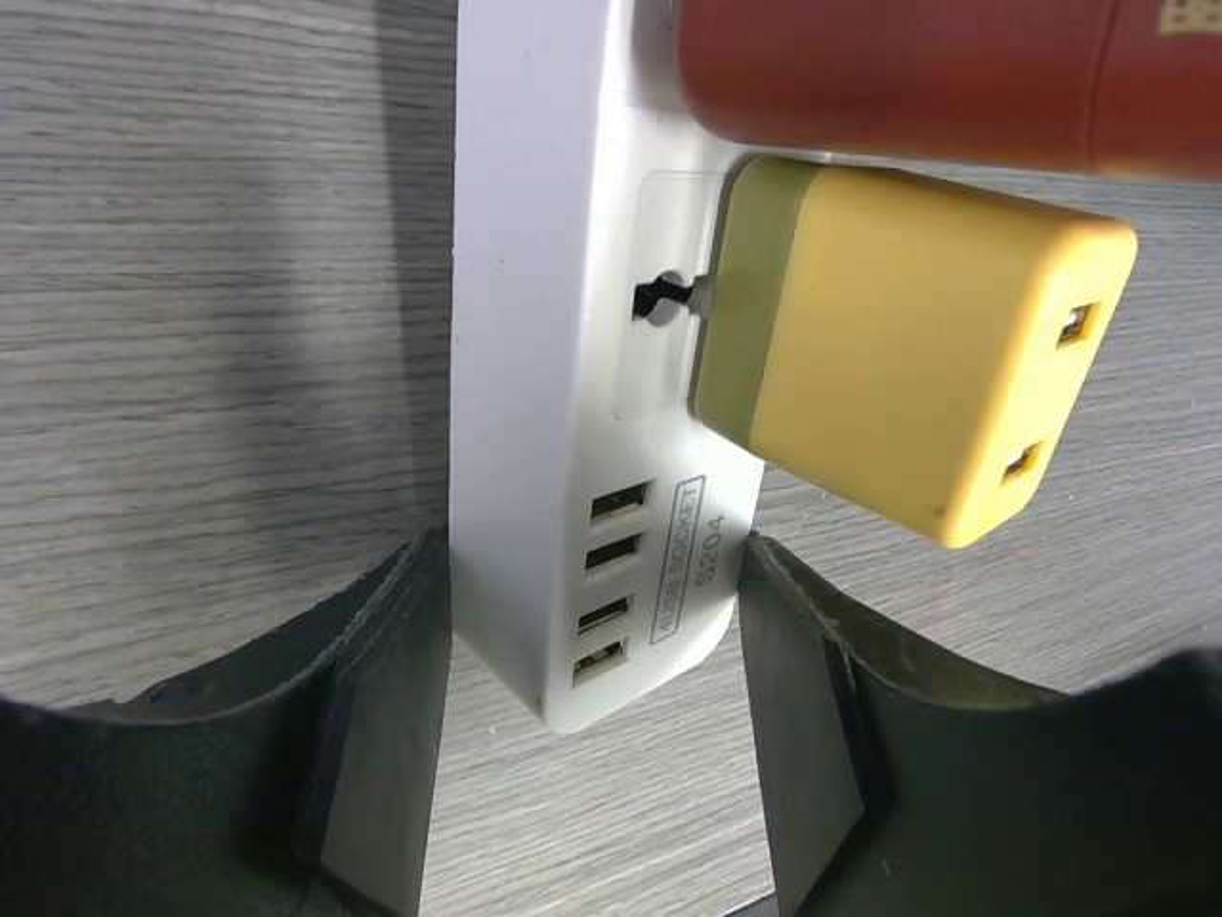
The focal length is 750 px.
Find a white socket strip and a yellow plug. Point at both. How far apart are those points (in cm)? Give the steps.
White socket strip: pixel (535, 287), depth ≈ 9.8 cm
Yellow plug: pixel (898, 373), depth ≈ 8.6 cm
Gap in the image plane ≈ 4.5 cm
Depth gap = 9.8 - 8.6 = 1.2 cm
Total distance = sqrt(gap in the image plane^2 + depth gap^2) = sqrt(4.5^2 + 1.2^2) = 4.7 cm
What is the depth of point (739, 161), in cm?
9.7
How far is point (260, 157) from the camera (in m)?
0.124
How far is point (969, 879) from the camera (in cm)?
6.1
